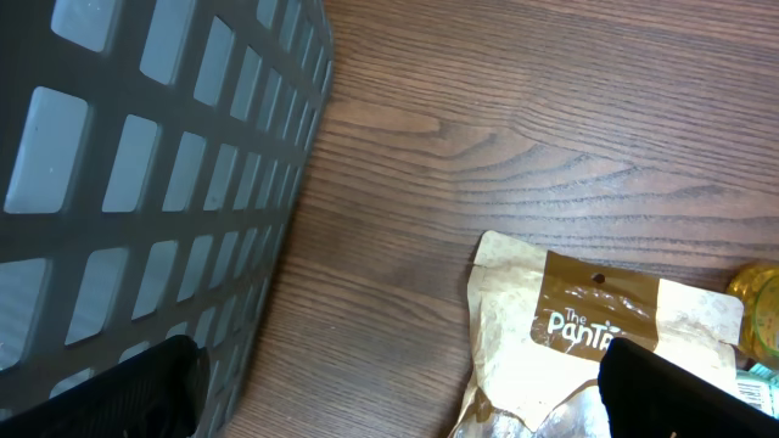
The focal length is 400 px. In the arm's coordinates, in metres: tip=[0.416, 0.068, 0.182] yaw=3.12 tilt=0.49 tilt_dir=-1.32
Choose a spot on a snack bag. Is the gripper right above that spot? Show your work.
Snack bag: at (553, 304)
Where the gripper would land: (426, 272)
Offset right in the image ≈ 0.078 m
Offset up in the image ≈ -0.014 m
Image right, in the arm's axes = (cos(yaw), sin(yaw)) = (cos(3.12), sin(3.12)) = (-1.000, 0.022)
Image up, in the arm's axes = (-sin(yaw), cos(yaw)) = (-0.022, -1.000)
Move = offset right × image right + offset up × image up = 0.078 × (-1.000, 0.022) + (-0.014) × (-0.022, -1.000) = (-0.078, 0.016) m
Target = tip + move = (0.416, 0.068) + (-0.078, 0.016) = (0.338, 0.084) m
Length of the move = √((-0.078)² + 0.016²) = 0.080 m
Lined up (within 0.02 m)? 0.080 ≥ 0.02, so no
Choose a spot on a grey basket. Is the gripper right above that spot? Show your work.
Grey basket: at (163, 95)
Where the gripper would land: (426, 272)
Offset right in the image ≈ -0.067 m
Offset up in the image ≈ 0.070 m
Image right, in the arm's axes = (cos(yaw), sin(yaw)) = (cos(3.12), sin(3.12)) = (-1.000, 0.022)
Image up, in the arm's axes = (-sin(yaw), cos(yaw)) = (-0.022, -1.000)
Move = offset right × image right + offset up × image up = -0.067 × (-1.000, 0.022) + 0.070 × (-0.022, -1.000) = (0.065, -0.071) m
Target = tip + move = (0.416, 0.068) + (0.065, -0.071) = (0.481, -0.003) m
Length of the move = √(0.065² + (-0.071)²) = 0.096 m
Lined up (within 0.02 m)? 0.096 ≥ 0.02, so no
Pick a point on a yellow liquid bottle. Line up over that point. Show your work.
Yellow liquid bottle: at (752, 286)
Where the gripper would land: (426, 272)
Offset right in the image ≈ 0.193 m
Offset up in the image ≈ -0.001 m
Image right, in the arm's axes = (cos(yaw), sin(yaw)) = (cos(3.12), sin(3.12)) = (-1.000, 0.022)
Image up, in the arm's axes = (-sin(yaw), cos(yaw)) = (-0.022, -1.000)
Move = offset right × image right + offset up × image up = 0.193 × (-1.000, 0.022) + (-0.001) × (-0.022, -1.000) = (-0.193, 0.005) m
Target = tip + move = (0.416, 0.068) + (-0.193, 0.005) = (0.223, 0.073) m
Length of the move = √((-0.193)² + 0.005²) = 0.193 m
Already lined up (within 0.02 m)? 0.193 ≥ 0.02, so no
